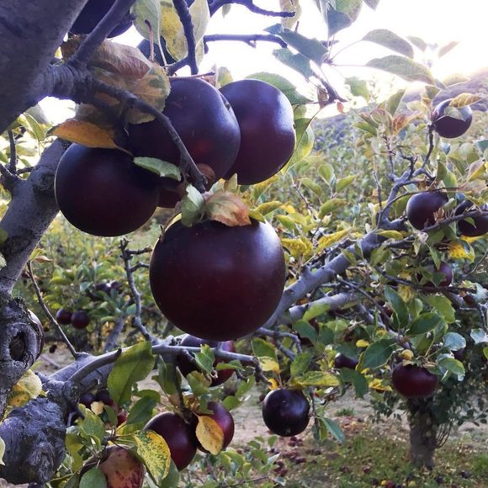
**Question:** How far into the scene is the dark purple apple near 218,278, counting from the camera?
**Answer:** 53.2 centimetres

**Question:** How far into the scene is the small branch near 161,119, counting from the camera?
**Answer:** 50.8 centimetres

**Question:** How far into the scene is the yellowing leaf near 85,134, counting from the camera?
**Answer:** 53.5 centimetres

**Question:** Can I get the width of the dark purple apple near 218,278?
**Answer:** 8.3 centimetres

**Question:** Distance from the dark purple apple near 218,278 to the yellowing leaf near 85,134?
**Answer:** 13.4 centimetres

